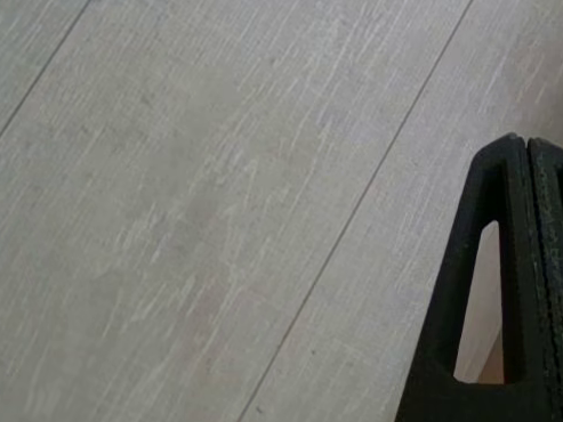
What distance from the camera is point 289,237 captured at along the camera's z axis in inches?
19.09

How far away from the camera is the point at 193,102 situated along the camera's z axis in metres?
0.475

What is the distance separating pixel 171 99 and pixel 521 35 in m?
0.238

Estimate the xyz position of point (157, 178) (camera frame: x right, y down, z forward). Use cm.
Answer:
(-7.1, -2.0, 47.5)

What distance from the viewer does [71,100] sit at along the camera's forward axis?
0.467 m

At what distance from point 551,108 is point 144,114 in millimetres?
271

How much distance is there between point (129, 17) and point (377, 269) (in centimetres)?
21.6

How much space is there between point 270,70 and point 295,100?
2.4 centimetres

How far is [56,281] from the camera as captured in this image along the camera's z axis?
0.470 metres

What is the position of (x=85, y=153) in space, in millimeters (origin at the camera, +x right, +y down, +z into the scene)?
(-110, -34, 469)

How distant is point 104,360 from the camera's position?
47.4cm

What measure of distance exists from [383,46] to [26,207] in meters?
0.234

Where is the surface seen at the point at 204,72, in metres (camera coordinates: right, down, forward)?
(-0.044, -0.086, 0.475)

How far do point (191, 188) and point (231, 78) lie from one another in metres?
0.073

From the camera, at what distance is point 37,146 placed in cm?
46.6

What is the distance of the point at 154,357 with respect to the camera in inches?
18.79

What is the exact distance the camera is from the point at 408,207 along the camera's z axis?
1.615ft

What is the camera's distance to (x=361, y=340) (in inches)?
19.30
